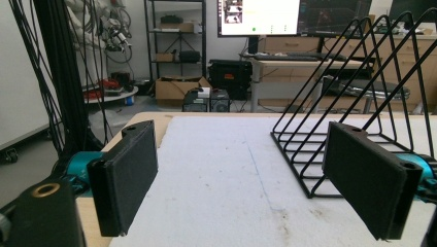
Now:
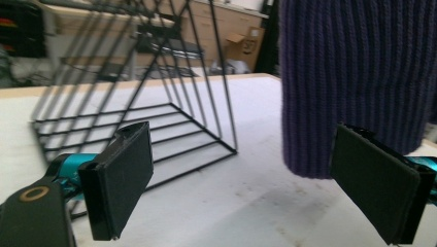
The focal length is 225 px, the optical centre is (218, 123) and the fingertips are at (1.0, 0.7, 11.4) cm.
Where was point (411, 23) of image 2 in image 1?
out of view
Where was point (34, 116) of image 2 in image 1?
[273, 129]
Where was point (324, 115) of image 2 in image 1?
out of view
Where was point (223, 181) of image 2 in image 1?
out of view
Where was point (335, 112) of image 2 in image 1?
out of view
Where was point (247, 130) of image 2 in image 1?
out of view
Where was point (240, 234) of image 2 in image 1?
out of view
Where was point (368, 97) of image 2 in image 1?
out of view
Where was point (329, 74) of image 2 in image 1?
out of view
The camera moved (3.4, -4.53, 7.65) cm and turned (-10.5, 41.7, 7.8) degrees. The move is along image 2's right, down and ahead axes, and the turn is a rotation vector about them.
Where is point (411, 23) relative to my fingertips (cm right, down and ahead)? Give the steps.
Match in image 1: out of view, so can't triangulate
Depth ≈ 15.7 cm
Right of the camera ≈ 13.6 cm
Down from the camera ≈ -7.1 cm
Offset = (right, down, depth) − fingertips = (13.6, -7.1, 15.7) − (1.0, 0.7, 11.4) = (12.6, -7.8, 4.3) cm
Between the fingers? no
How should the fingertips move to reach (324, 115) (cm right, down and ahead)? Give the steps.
Match in image 1: out of view, so can't triangulate
Depth ≈ 17.3 cm
Right of the camera = (x − centre x) × depth / focal length = (324 − 218) × 17.3 / 225 = 8.2 cm
Down from the camera = (y − centre y) × depth / focal length = (115 − 123) × 17.3 / 225 = -0.6 cm
Offset = (right, down, depth) − fingertips = (8.2, -0.6, 17.3) − (1.0, 0.7, 11.4) = (7.2, -1.3, 5.9) cm
Between the fingers? no
